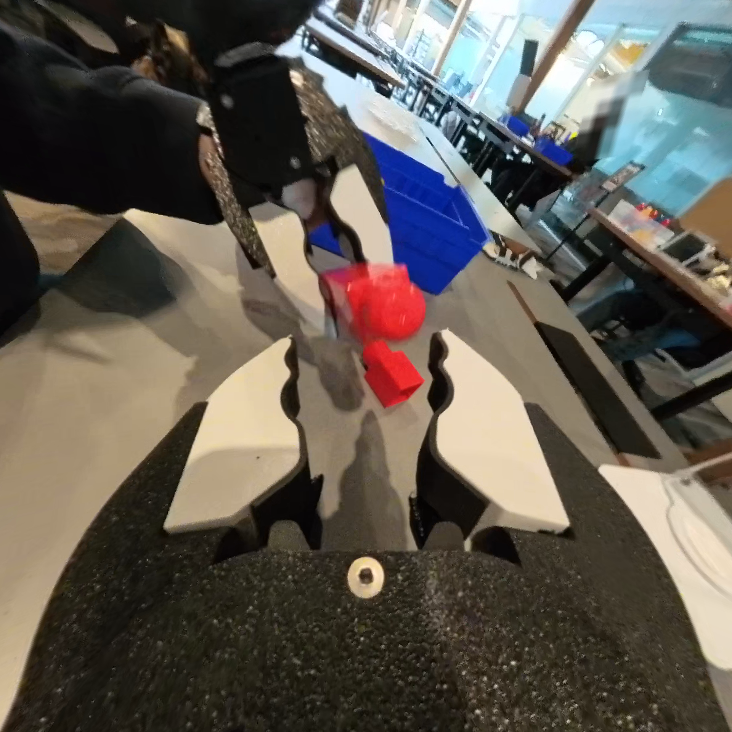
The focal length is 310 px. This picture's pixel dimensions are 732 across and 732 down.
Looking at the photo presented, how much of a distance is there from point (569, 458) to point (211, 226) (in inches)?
15.22

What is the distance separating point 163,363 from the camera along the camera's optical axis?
0.22 meters

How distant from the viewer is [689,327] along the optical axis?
1357 millimetres

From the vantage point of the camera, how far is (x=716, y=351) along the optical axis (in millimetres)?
1736

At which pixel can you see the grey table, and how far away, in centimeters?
(119, 376), 20.1 centimeters

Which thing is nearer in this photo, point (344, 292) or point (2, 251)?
point (344, 292)

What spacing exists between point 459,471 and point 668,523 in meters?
0.43

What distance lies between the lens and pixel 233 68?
0.16 meters

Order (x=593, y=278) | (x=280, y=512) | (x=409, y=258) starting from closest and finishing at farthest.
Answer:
1. (x=280, y=512)
2. (x=409, y=258)
3. (x=593, y=278)

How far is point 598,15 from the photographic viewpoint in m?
4.57

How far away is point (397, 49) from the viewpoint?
493.8cm

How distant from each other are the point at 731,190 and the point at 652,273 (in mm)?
407

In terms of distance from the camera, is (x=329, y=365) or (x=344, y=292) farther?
(x=329, y=365)

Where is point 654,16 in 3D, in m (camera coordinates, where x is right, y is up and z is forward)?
(3.717, 4.505, 3.964)

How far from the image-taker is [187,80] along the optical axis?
80.0cm

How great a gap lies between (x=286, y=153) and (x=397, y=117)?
133.9 centimetres

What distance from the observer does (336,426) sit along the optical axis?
245 millimetres

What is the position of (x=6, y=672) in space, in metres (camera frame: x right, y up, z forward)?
(-0.137, -0.117, 0.117)
